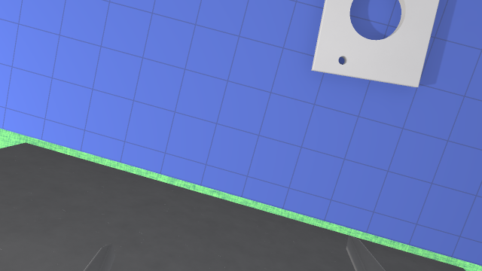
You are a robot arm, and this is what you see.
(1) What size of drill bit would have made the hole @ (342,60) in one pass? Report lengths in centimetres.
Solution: 0.7
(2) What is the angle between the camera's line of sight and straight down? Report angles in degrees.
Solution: 9
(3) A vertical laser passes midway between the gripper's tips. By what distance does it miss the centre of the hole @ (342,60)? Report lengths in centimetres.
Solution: 10.0
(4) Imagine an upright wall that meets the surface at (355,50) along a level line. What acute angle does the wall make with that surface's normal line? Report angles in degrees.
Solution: 0
